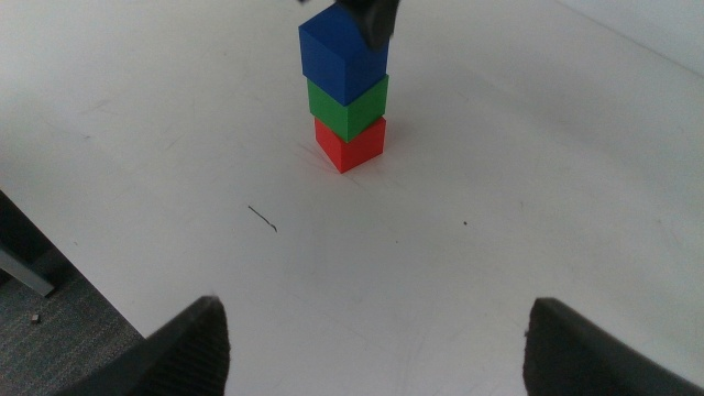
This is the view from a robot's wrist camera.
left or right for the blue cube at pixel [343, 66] Left, I think.
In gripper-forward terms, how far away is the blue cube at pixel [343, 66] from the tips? Approx. 273 mm.
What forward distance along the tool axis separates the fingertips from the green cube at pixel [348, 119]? The green cube at pixel [348, 119]: 310 mm.
